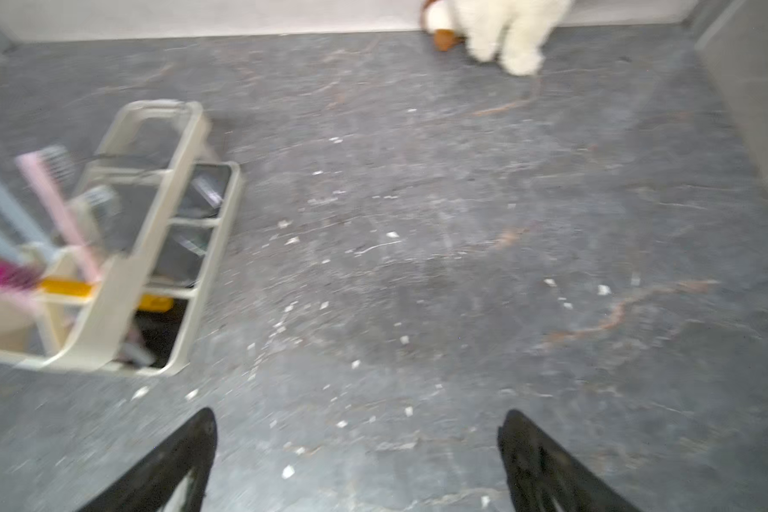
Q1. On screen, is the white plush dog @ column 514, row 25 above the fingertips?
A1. Yes.

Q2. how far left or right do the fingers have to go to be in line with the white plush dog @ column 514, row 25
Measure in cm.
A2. Right: 17.6 cm.

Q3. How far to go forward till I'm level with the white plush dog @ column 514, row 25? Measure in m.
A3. 0.359 m.

